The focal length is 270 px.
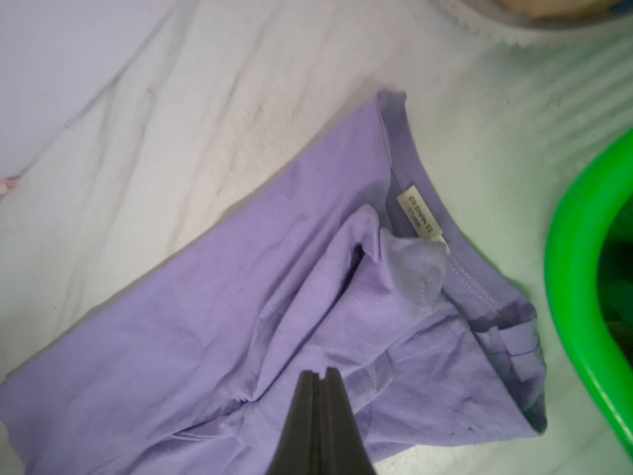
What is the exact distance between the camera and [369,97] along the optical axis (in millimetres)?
222

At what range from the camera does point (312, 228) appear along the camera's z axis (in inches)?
9.27

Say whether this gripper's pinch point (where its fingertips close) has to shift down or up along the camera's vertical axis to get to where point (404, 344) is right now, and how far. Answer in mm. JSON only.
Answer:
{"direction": "down", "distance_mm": 31}

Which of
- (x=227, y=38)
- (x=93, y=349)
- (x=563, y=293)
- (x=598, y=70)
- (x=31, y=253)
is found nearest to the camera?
(x=563, y=293)

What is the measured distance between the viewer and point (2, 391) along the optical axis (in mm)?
408

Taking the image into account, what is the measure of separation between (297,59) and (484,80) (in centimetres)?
15.6

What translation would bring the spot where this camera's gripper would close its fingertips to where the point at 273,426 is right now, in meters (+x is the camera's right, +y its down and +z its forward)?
(-0.039, 0.105, 0.139)

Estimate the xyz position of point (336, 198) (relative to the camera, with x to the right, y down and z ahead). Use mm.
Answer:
(17, -31, 231)

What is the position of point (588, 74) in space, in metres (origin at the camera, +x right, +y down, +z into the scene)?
(0.182, -0.102, 0.176)

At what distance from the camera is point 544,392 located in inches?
7.46

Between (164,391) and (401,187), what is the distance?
32.9 centimetres

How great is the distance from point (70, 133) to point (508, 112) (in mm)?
469

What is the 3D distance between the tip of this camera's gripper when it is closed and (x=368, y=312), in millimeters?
93

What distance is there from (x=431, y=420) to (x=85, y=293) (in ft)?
1.384

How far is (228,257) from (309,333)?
0.378 ft

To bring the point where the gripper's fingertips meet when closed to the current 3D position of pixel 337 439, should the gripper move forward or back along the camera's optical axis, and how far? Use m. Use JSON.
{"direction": "back", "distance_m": 0.031}

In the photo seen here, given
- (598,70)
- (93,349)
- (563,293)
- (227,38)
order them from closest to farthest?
(563,293)
(598,70)
(227,38)
(93,349)

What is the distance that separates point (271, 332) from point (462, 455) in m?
0.179

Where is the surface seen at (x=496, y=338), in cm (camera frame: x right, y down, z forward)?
(13.3, 6.9, 19.6)

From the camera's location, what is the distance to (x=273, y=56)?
250 millimetres

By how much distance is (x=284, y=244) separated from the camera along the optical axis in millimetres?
249

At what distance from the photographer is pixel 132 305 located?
1.051ft

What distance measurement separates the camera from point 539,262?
0.188 metres

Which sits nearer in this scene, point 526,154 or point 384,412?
point 526,154

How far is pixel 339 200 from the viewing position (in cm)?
23.0

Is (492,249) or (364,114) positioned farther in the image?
(364,114)

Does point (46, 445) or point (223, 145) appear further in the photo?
point (46, 445)
